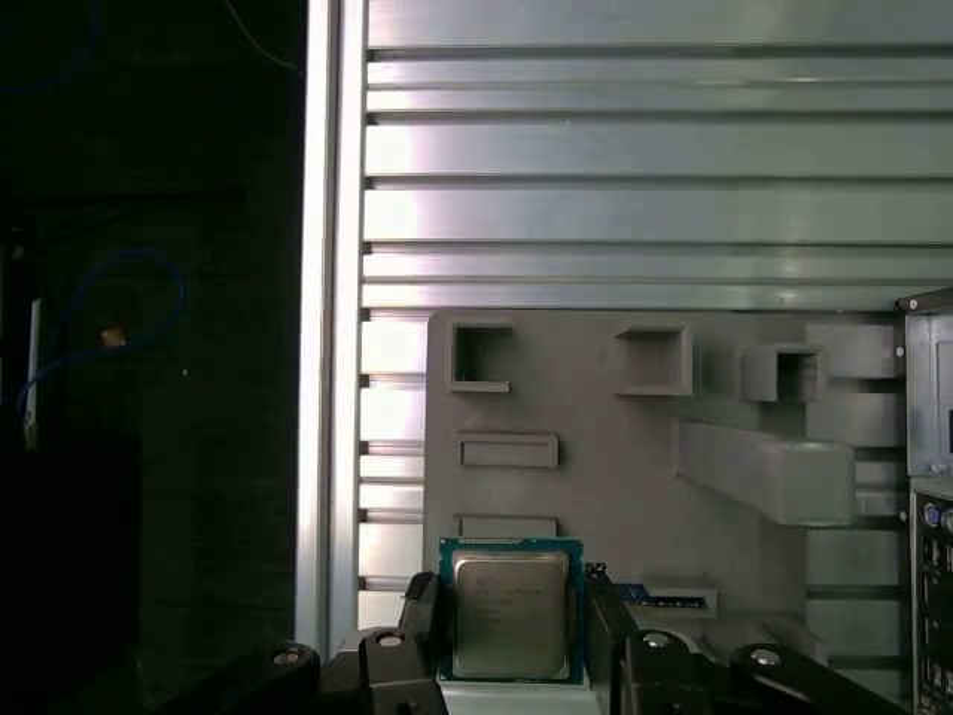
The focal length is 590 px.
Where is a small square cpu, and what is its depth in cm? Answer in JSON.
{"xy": [514, 589], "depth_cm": 14.5}
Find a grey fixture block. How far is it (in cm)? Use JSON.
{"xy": [795, 480], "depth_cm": 19.8}
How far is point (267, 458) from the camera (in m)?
1.20
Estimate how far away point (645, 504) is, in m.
0.34
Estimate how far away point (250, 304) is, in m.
1.22
